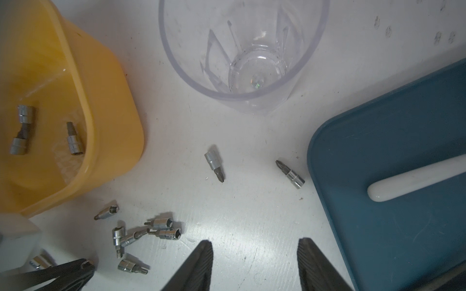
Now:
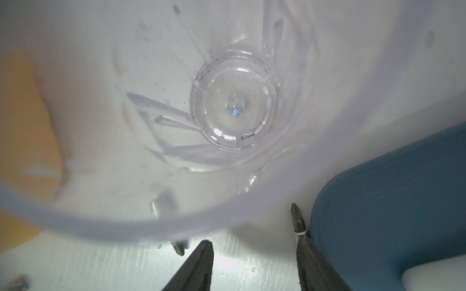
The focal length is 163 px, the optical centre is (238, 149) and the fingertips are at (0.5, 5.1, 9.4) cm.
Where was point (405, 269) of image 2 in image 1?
[370, 183]
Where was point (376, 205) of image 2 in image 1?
[352, 143]
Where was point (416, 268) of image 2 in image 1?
[377, 182]
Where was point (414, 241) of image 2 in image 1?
[378, 167]
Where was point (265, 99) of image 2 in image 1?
[277, 76]
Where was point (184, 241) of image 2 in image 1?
[223, 174]
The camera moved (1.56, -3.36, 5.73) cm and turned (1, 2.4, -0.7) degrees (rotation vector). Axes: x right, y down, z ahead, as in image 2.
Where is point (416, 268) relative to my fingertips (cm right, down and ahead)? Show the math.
Same point in image 1: (377, 182)
Lens distortion: small
Corrected for the turn = (377, 182) rotated by (-1, -2.4, 0.7) degrees = (366, 185)
Parallax in y = 185 − 268 = -83 px
Pixels from centre = 185 − 149 = 36 px
Depth = (focal length × move down − pixels from centre × move ahead) ÷ parallax = (163 × (-3.36) − 36 × 5.73) ÷ (-83) = (-547.68 − 206.28) ÷ (-83) = -753.96 ÷ (-83) = 9.1 cm
Right of the camera ≈ 10.0 cm
Down from the camera ≈ 6.2 cm
From the fingertips = (right, down, depth) − fingertips = (10.0, 6.2, 9.1) − (0.5, 5.1, 9.4) = (9.5, 1.1, -0.3) cm
Between the fingers? no
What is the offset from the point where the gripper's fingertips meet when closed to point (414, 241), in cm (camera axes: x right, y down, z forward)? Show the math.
Same point in image 1: (378, 167)
Lens distortion: small
Corrected for the turn = (378, 167) rotated by (-1, -2.4, 0.7) degrees = (367, 171)
Parallax in y = 171 − 241 = -70 px
Pixels from centre = 171 − 149 = 22 px
Depth = (focal length × move down − pixels from centre × move ahead) ÷ parallax = (163 × (-3.36) − 22 × 5.73) ÷ (-70) = (-547.68 − 126.06) ÷ (-70) = -673.74 ÷ (-70) = 9.6 cm
Right of the camera ≈ 10.4 cm
Down from the camera ≈ 5.1 cm
From the fingertips = (right, down, depth) − fingertips = (10.4, 5.1, 9.6) − (0.5, 5.1, 9.4) = (9.9, 0.0, 0.2) cm
Between the fingers? no
